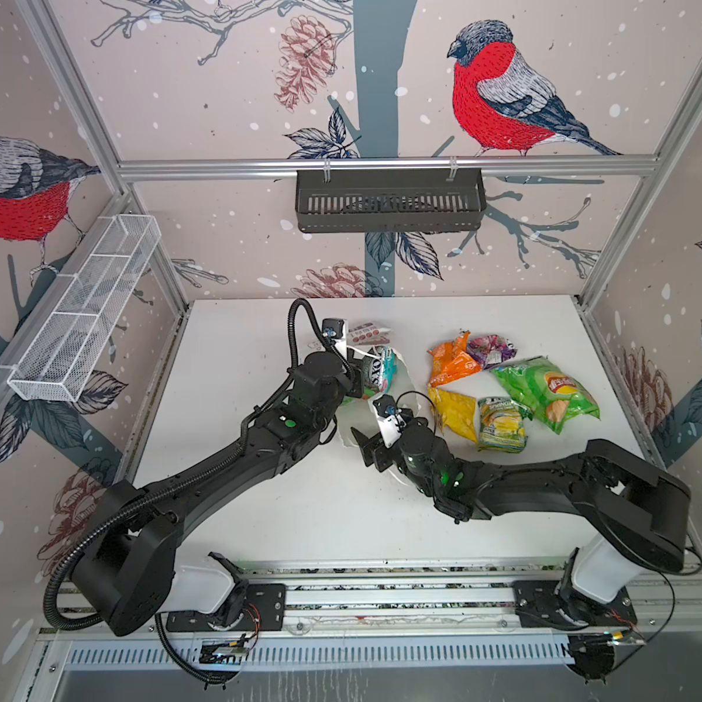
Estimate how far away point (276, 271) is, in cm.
119.7
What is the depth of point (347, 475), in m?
0.91
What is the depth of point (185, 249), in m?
1.13
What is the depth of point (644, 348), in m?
1.01
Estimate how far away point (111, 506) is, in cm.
43.1
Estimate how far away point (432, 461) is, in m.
0.64
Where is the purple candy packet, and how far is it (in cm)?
(481, 346), 103.6 cm
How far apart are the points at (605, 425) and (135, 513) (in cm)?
96.4
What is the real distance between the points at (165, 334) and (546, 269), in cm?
109.5
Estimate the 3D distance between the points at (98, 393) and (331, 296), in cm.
63.7
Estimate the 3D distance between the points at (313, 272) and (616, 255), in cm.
81.2
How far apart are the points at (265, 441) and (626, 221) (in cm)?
100.3
